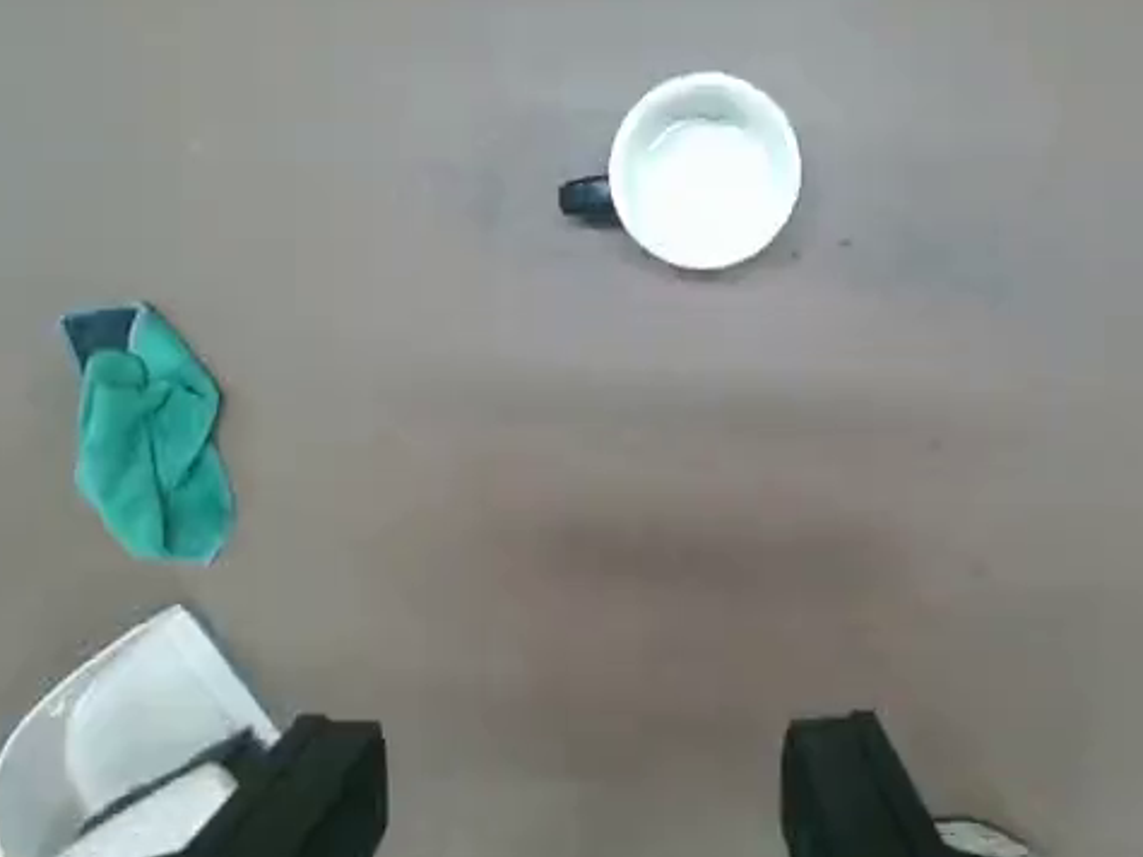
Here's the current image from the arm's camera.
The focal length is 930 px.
est. length of the cloth (cm)	16
